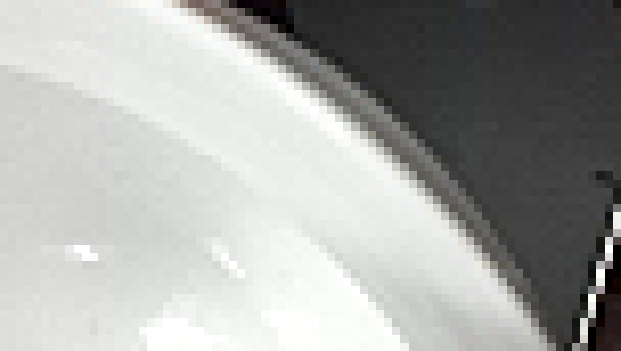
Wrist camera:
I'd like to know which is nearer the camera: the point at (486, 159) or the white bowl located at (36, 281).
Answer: white bowl located at (36, 281)
